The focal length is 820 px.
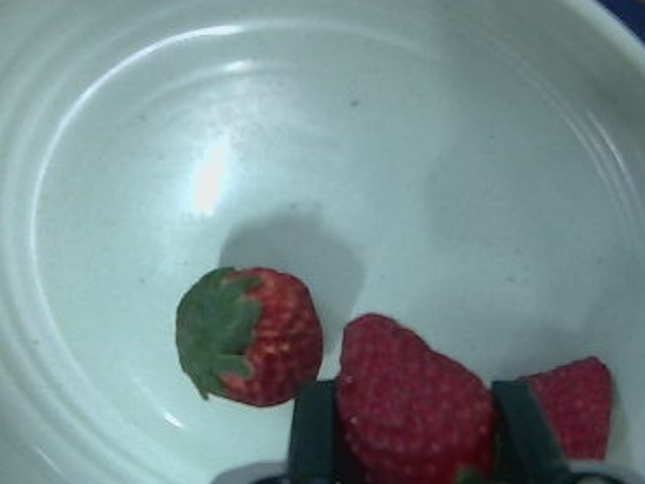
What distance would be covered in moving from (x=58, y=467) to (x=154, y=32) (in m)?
0.13

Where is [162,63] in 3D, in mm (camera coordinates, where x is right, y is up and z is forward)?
(-32, 36, 167)

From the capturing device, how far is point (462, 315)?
0.612 ft

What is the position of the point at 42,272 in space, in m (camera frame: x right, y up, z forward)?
(-0.068, -0.007, 0.202)

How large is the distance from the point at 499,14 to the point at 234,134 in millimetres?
62

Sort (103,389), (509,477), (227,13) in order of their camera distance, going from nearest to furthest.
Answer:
(509,477), (227,13), (103,389)

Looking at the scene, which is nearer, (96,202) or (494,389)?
(494,389)

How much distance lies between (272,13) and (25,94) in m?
0.06

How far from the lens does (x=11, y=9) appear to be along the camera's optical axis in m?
0.16

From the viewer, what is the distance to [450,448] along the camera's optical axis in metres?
0.13

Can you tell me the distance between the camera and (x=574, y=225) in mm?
168

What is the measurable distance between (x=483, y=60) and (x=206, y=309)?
0.08 meters

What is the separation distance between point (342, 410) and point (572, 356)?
71 millimetres

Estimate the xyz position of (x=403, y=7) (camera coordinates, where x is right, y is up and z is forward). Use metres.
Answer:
(0.015, 0.043, 0.150)

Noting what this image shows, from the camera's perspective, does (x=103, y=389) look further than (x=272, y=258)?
Yes

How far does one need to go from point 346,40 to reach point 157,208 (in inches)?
2.35

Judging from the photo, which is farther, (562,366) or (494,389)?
(562,366)

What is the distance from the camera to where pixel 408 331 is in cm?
14.9

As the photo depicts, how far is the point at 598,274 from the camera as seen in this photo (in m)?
0.17

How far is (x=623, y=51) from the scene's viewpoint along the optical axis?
0.13 m

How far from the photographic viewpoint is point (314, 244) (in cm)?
18.5

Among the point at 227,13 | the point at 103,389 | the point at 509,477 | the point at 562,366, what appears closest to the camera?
the point at 509,477

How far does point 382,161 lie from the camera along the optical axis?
0.561 feet
